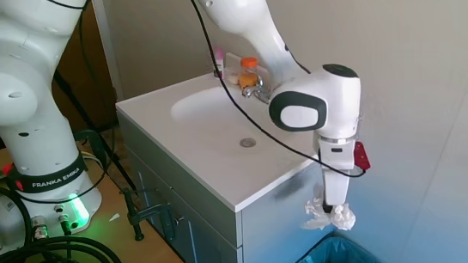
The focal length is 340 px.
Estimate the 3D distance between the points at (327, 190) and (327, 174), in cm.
3.3
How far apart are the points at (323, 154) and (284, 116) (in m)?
0.10
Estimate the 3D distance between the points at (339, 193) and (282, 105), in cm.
20.3
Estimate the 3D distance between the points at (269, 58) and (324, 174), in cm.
26.0
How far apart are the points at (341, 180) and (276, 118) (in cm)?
17.1
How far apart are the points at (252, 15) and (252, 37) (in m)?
0.10
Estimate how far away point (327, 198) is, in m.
0.66
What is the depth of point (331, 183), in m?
0.64
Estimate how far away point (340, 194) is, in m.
0.65
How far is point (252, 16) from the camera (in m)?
0.56
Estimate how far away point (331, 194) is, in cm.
65.1
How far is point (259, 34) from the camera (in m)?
0.66
